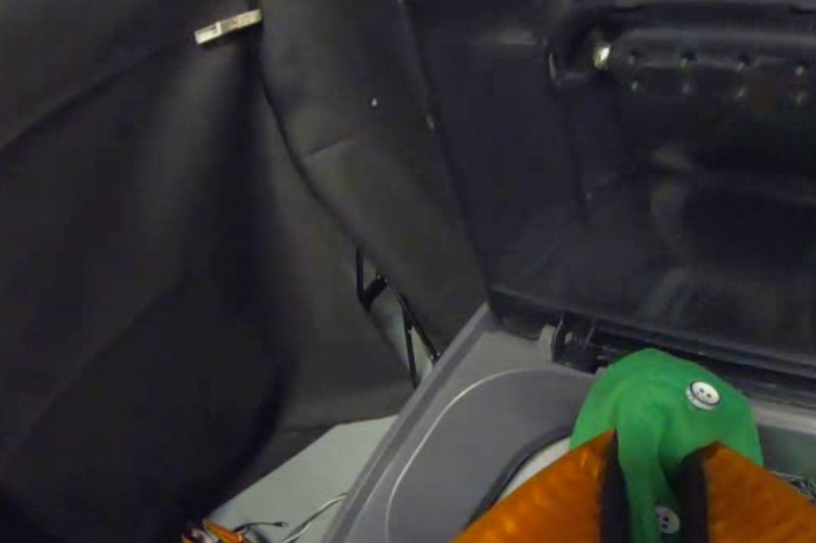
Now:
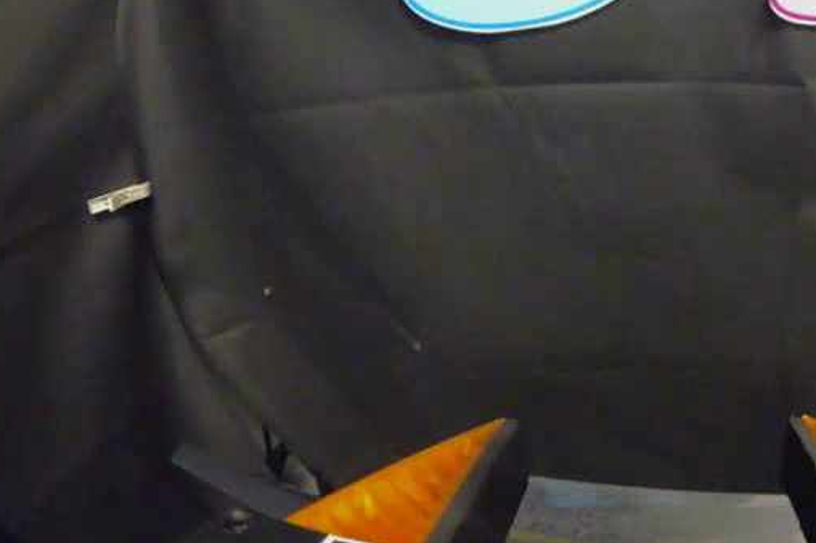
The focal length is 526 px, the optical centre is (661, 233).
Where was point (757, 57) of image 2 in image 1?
out of view
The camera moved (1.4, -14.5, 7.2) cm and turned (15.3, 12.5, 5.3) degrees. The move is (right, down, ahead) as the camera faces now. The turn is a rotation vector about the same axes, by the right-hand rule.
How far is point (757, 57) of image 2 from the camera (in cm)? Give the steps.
In image 1: out of view, so can't triangulate
Depth ≈ 41.1 cm
